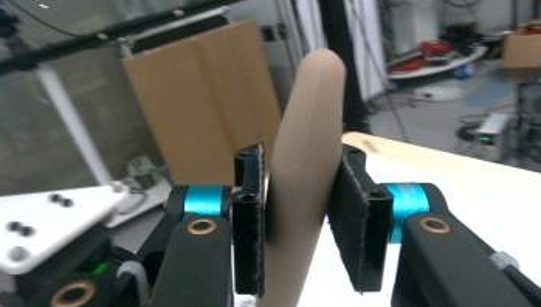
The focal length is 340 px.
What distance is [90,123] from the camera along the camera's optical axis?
2.278 m

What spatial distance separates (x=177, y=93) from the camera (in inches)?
70.62

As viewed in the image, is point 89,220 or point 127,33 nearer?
point 89,220

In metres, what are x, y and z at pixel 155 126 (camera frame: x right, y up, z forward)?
(-0.618, 0.145, 1.800)

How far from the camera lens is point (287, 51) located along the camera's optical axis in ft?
6.988

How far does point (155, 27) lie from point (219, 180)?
1097 mm

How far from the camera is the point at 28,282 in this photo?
15.2 cm

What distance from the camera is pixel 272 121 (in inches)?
80.10

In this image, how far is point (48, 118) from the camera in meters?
2.186

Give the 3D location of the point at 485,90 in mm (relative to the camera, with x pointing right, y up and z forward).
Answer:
(1445, 420, 2292)

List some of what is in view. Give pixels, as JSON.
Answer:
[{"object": "rounded spatula", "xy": [309, 129]}]

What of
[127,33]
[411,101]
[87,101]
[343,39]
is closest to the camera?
[127,33]

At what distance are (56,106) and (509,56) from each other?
282.4cm

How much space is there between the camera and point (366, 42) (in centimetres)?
226.9

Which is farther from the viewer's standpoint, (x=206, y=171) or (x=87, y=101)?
(x=87, y=101)

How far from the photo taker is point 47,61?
37.16 inches

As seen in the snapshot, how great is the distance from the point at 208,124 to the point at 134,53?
1.808ft

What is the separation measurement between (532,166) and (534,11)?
1999 millimetres
